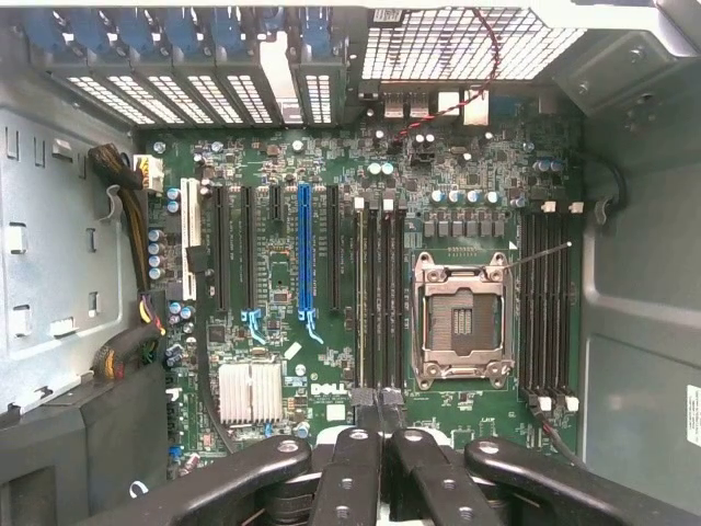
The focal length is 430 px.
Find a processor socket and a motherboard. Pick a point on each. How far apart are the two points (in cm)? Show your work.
Processor socket: at (463, 304), depth ≈ 32.3 cm
Motherboard: at (366, 251), depth ≈ 32.1 cm
Offset in the image plane ≈ 8.3 cm
Depth offset = 32.3 - 32.1 = 0.2 cm
Total distance = √(offset in the image plane² + depth offset²) = √(8.3² + 0.2²) = 8.3 cm
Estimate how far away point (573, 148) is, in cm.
32.4
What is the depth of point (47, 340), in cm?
21.7
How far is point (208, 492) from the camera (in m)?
0.08
